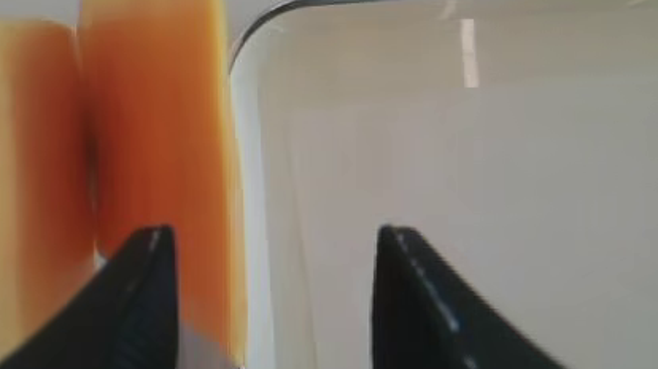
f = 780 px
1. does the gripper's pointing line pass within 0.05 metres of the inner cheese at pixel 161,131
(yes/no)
Yes.
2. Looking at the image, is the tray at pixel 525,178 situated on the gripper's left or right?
Right.
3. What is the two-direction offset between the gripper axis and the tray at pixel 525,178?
0.08 metres right and 0.05 metres down.
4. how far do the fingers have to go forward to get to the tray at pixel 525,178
0.12 metres.
